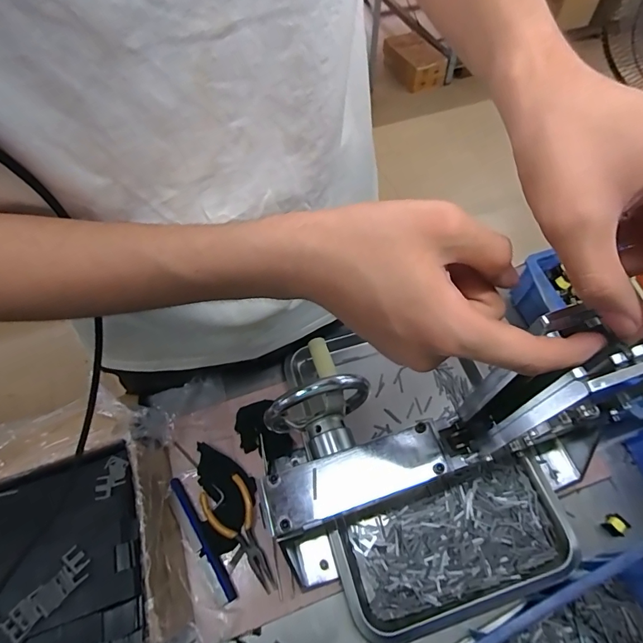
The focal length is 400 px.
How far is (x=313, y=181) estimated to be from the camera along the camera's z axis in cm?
26.1

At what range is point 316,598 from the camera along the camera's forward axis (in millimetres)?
421

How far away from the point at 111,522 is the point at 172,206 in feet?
1.11

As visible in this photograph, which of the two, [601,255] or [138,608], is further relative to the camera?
[138,608]

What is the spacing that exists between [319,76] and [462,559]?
46.5cm

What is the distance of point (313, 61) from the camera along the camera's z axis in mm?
205

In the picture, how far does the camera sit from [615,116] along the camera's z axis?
17.1 centimetres

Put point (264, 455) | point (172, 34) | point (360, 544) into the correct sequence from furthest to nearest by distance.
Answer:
point (264, 455) > point (360, 544) > point (172, 34)

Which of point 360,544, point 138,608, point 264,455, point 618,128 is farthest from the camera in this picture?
point 264,455

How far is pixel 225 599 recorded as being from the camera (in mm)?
414

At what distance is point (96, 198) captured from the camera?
0.25 meters

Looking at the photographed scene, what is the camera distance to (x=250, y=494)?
1.524 feet

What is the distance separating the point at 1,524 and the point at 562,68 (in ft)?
1.99

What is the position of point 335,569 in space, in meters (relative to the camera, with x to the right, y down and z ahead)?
(0.015, 0.268, 0.432)

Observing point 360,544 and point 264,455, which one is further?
point 264,455

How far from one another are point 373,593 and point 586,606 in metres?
0.21

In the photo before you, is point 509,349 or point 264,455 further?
point 264,455

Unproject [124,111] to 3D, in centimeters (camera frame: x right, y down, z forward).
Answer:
(-10.5, -11.2, 21.3)

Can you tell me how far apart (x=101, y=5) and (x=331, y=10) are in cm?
10.3

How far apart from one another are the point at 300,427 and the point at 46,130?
11.86 inches

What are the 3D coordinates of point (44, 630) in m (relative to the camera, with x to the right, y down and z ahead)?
(-0.251, 0.280, 0.362)

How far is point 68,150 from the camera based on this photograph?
0.22 meters

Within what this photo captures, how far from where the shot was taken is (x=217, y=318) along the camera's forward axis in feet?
1.11
